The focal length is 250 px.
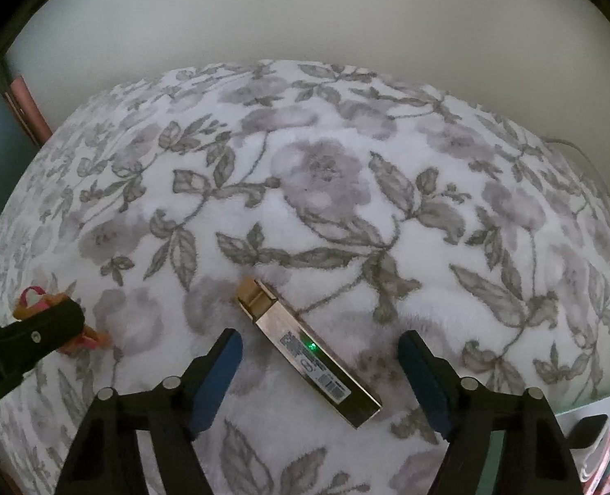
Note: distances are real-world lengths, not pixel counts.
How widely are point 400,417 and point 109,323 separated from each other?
0.594 feet

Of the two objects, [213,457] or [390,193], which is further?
[390,193]

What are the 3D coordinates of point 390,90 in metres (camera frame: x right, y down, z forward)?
(0.085, -0.165, 0.215)

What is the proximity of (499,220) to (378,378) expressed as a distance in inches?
5.36

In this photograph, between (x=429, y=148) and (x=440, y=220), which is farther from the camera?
(x=429, y=148)

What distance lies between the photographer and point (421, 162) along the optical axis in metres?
0.164

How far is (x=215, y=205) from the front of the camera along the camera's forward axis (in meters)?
0.156

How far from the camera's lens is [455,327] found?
0.111 m

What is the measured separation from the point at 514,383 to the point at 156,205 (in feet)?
0.868

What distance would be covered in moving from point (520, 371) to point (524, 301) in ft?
0.147

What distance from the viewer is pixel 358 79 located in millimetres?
228

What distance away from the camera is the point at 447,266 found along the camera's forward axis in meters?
0.127

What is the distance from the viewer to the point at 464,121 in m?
0.192

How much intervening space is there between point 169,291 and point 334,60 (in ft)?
1.052

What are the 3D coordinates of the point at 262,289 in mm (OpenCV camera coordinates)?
(-19, 19, 111)

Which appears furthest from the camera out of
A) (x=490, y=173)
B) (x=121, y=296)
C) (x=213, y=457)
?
(x=490, y=173)

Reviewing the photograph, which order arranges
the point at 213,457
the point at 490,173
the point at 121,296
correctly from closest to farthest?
the point at 213,457 → the point at 121,296 → the point at 490,173

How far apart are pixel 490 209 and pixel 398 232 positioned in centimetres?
8.0

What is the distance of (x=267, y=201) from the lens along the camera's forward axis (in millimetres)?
154

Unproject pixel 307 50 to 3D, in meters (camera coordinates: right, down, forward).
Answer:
(-0.001, -0.266, 0.263)

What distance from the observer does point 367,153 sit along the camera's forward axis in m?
0.169

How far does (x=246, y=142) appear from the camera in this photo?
18.3 cm

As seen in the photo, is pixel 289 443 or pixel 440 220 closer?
pixel 289 443
